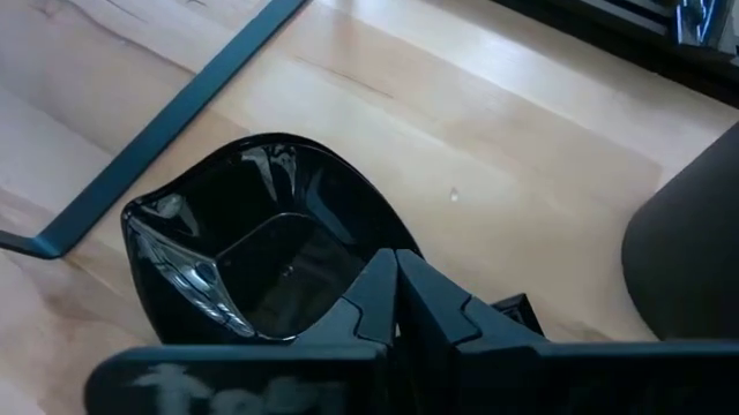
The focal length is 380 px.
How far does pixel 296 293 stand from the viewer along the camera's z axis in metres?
0.145

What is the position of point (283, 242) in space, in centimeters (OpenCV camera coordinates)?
(-3.3, 1.4, 14.6)

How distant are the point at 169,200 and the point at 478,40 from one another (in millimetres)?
170

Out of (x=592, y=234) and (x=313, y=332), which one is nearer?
(x=313, y=332)

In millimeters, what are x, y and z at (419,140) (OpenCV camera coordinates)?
(24, -31, 178)

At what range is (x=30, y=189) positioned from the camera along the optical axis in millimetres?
165

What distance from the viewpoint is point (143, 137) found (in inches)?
6.88

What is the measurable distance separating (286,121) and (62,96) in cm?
11.1

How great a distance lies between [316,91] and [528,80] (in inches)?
4.25

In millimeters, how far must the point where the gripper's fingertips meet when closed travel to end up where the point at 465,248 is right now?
59

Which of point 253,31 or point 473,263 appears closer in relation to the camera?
point 473,263

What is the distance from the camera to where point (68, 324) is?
0.476ft

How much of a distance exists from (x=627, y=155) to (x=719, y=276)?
8.7cm

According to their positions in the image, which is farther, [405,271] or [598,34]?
[598,34]

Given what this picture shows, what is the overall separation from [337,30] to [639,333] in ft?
0.650

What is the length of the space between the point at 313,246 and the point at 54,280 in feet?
0.350

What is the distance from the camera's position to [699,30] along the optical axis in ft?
0.566

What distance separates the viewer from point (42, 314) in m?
0.146

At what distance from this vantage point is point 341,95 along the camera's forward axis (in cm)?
18.7

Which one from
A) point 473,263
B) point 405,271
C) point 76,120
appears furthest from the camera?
point 76,120

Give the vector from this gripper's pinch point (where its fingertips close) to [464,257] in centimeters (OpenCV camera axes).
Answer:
(3.0, 0.3, 4.9)

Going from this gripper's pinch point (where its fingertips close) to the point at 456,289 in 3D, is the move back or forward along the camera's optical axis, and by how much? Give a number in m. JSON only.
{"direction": "back", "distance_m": 0.031}

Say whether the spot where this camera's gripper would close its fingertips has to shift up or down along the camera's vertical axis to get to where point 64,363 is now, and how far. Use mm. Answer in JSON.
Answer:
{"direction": "down", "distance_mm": 41}

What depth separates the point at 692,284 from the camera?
0.385 feet

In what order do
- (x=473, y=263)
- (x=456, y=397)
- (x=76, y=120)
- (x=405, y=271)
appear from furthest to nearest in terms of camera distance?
(x=76, y=120) → (x=473, y=263) → (x=405, y=271) → (x=456, y=397)

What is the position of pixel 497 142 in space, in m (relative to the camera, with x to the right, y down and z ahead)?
(0.061, -0.030, 0.179)

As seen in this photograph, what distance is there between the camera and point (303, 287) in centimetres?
14.5
